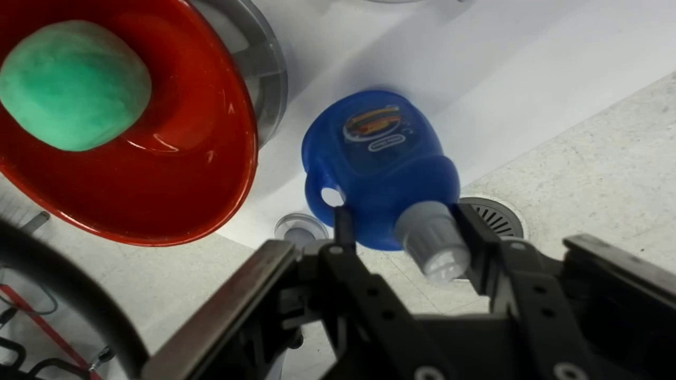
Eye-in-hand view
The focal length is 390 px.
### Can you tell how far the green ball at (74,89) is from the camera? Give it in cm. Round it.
19

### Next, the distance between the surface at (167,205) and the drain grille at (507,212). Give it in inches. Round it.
27

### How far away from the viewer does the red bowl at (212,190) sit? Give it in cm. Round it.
23

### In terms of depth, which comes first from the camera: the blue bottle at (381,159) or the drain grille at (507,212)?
blue bottle

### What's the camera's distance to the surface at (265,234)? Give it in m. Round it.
0.32

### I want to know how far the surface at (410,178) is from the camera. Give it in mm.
165

